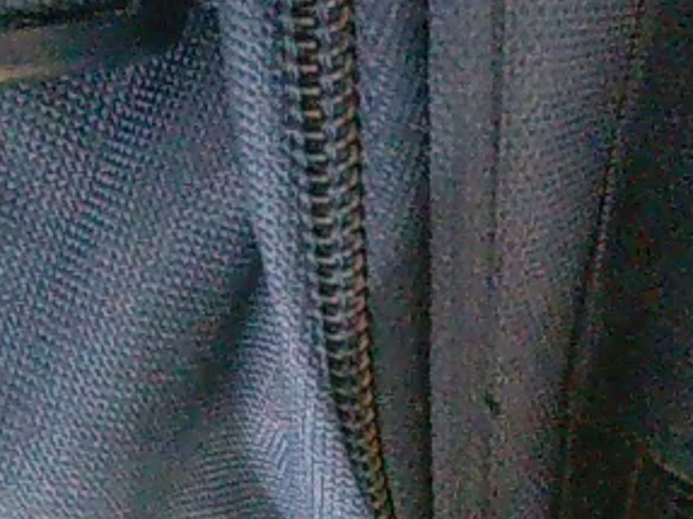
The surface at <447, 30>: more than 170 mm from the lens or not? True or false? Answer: false
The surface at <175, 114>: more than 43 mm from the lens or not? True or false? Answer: true
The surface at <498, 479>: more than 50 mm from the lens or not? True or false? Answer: true
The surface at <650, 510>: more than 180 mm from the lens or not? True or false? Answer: false
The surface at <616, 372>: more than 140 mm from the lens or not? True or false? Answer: false
